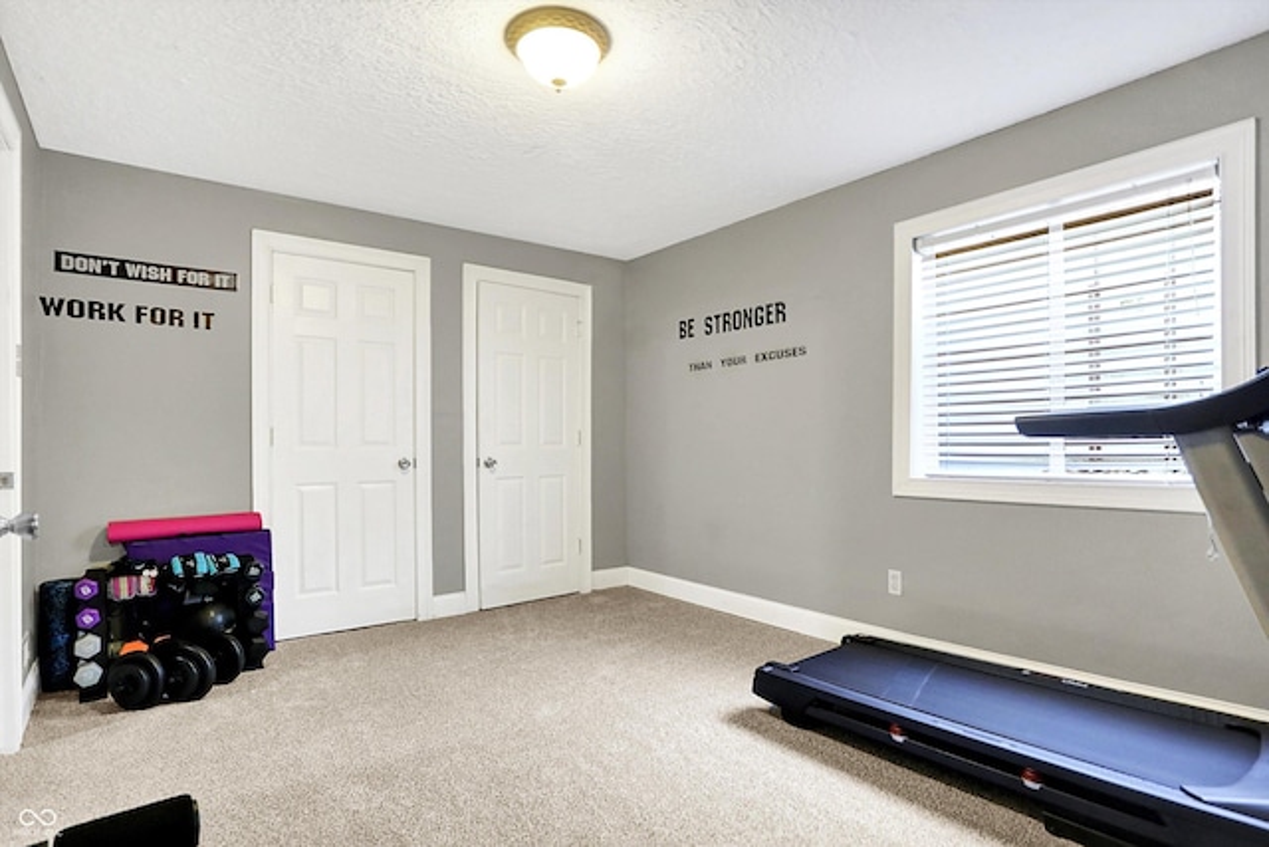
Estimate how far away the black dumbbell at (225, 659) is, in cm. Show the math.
Edges: (225, 633), (225, 684)
Actual size: about 23.0 cm
Size in the image = 684 - 633 = 51 px
Focal length: about 670 px
Distance = focal length * actual size / size in the image = 670 * 23.0 / 51 = 302.2 cm
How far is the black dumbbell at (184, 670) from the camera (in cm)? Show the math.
Edges: (155, 642), (210, 691)
Actual size: about 31.3 cm
Size in the image = sqrt((210 - 155)^2 + (691 - 642)^2) = 74 px
Distance = focal length * actual size / size in the image = 670 * 31.3 / 74 = 283.4 cm
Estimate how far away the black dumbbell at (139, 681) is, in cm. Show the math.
Edges: (106, 681), (165, 681)
Actual size: about 24.1 cm
Size in the image = 165 - 106 = 59 px
Distance = focal length * actual size / size in the image = 670 * 24.1 / 59 = 273.7 cm
